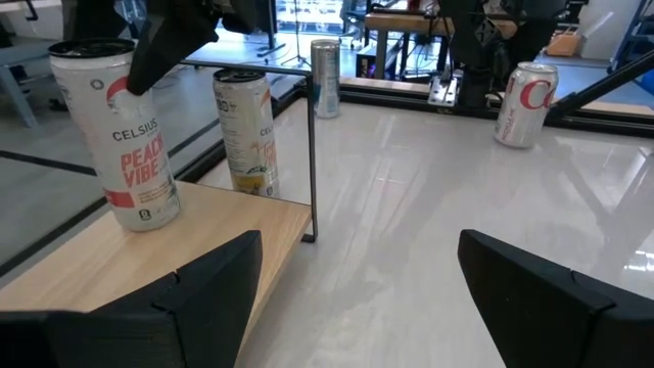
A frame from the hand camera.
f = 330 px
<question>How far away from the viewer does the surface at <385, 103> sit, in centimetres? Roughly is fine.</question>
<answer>72</answer>
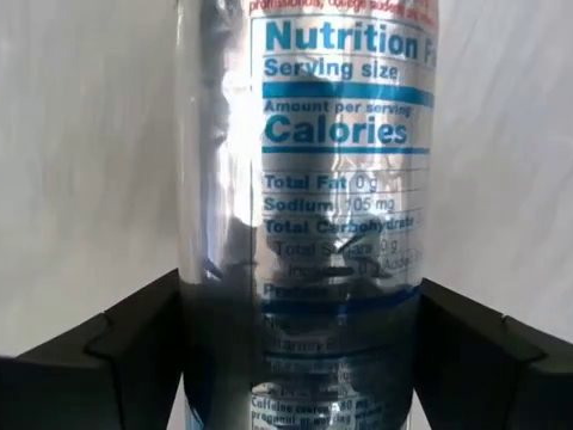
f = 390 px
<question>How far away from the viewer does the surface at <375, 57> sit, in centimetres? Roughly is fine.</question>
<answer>6</answer>
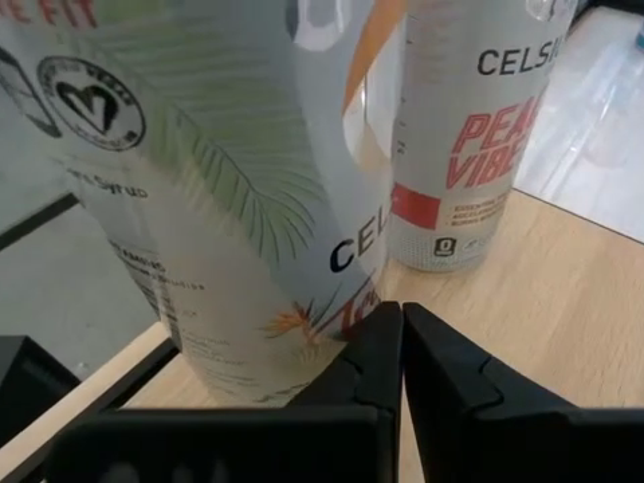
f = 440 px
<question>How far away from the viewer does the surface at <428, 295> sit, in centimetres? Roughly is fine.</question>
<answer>18</answer>
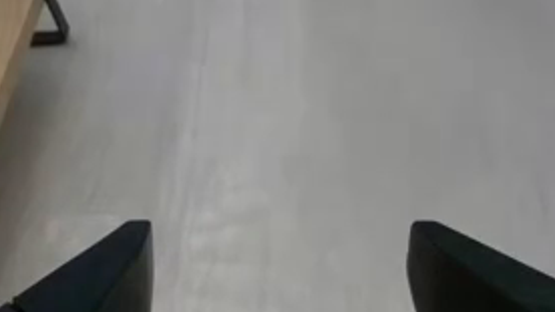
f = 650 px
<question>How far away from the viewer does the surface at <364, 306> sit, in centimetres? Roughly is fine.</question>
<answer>28</answer>
